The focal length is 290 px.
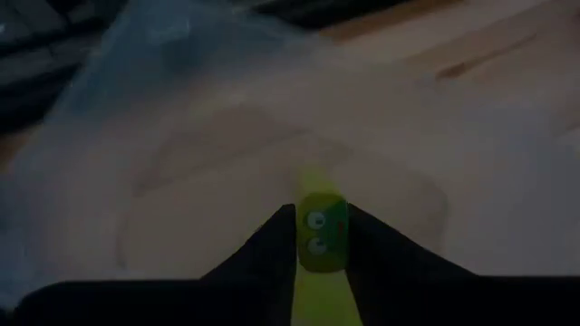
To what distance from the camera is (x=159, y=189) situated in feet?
0.535

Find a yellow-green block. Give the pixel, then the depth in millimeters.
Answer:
(323, 237), 83 millimeters

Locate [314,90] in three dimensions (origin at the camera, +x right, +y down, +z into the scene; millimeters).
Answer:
(15, -49, 190)

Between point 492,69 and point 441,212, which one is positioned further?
point 492,69

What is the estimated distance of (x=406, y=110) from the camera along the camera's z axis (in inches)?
7.44

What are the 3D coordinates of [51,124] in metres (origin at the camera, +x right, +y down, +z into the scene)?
(-0.144, -0.025, 0.173)

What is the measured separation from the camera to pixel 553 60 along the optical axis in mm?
209

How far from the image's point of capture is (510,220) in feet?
0.553

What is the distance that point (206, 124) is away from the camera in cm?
17.8

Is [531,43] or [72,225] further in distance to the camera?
[531,43]

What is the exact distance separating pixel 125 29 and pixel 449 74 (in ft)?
0.734

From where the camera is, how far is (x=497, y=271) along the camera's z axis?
159mm

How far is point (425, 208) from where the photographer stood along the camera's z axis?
0.168 metres

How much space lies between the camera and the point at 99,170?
0.165m

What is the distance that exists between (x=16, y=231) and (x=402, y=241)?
0.192 meters

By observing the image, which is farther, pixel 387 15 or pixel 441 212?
pixel 387 15

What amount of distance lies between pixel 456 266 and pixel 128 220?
0.509 feet

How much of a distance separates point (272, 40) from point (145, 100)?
0.301ft
